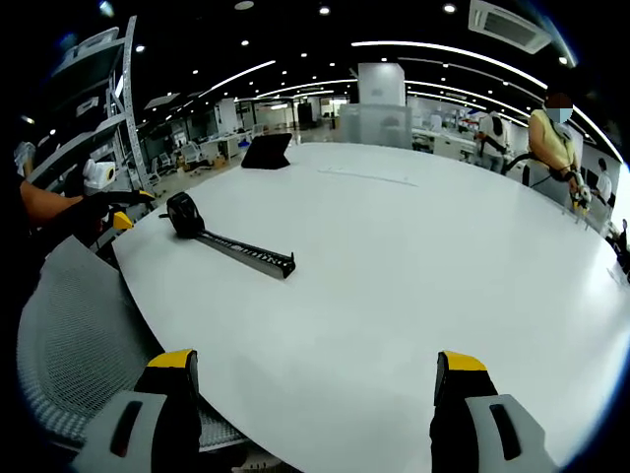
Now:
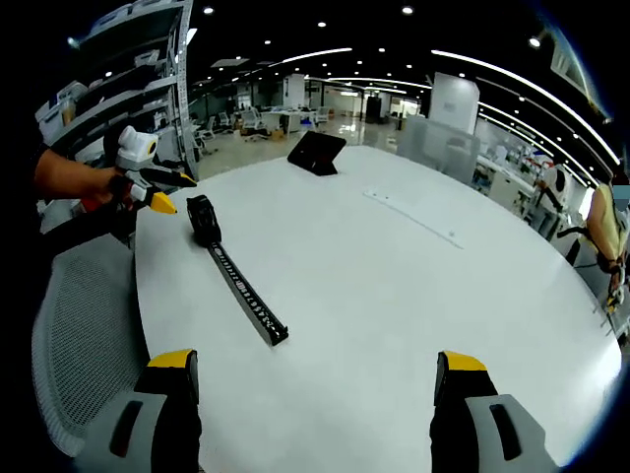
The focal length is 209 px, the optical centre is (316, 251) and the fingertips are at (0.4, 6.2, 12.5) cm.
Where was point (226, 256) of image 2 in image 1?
[216, 236]
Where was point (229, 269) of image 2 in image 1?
[221, 242]
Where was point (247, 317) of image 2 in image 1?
[246, 283]
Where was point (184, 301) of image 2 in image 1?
[181, 287]
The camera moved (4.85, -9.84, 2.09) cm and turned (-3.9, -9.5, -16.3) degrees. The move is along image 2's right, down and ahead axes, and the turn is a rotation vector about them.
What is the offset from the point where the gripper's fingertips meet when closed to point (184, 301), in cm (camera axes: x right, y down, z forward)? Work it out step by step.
Same point in image 1: (181, 287)
Lens distortion: too large to triangulate
Depth by eye ≈ 26.6 cm
Right of the camera ≈ -20.1 cm
Down from the camera ≈ 7.5 cm
From the fingertips = (right, down, depth) - fingertips = (-20.1, 7.5, 26.6) - (0.4, 6.2, 12.5) = (-20.5, 1.3, 14.1) cm
Between the fingers? no
